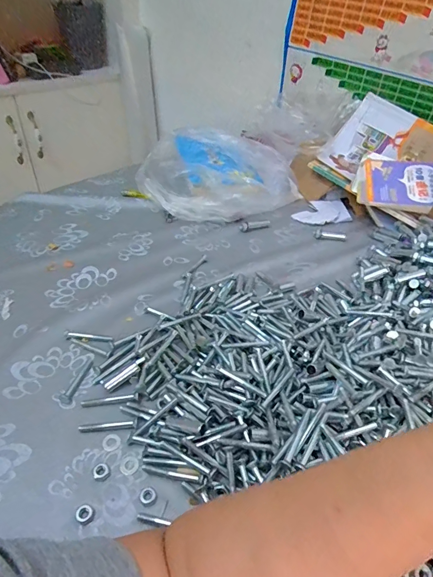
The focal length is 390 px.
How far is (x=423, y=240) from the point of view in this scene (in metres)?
0.57

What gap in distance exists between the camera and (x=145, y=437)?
361mm

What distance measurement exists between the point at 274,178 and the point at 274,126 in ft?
0.45

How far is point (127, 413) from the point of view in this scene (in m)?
0.38

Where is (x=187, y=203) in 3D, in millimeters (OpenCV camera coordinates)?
(-51, -148, 678)

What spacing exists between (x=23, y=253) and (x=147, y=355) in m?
0.29

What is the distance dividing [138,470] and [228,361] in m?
0.13

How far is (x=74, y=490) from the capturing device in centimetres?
32.7

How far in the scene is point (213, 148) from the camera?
0.84 m

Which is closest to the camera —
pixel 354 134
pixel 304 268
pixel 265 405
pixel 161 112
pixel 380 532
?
pixel 380 532

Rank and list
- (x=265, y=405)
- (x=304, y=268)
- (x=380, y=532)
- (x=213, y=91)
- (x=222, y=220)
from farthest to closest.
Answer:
(x=213, y=91) > (x=222, y=220) > (x=304, y=268) > (x=265, y=405) > (x=380, y=532)

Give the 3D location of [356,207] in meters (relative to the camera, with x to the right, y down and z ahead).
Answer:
(0.255, -0.148, 0.705)

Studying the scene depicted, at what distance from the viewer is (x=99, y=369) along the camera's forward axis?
1.371 ft

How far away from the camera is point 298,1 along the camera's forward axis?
83.1cm

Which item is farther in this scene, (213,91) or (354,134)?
(213,91)

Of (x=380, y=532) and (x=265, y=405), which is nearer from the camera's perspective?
(x=380, y=532)

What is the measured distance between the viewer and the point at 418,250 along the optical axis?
55.2 cm

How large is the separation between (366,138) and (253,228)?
0.31 metres

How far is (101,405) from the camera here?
38.9cm

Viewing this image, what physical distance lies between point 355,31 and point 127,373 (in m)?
0.81

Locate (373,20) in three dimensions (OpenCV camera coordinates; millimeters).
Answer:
(302, -516, 747)

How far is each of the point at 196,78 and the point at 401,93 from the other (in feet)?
2.68

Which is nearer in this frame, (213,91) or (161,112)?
(213,91)
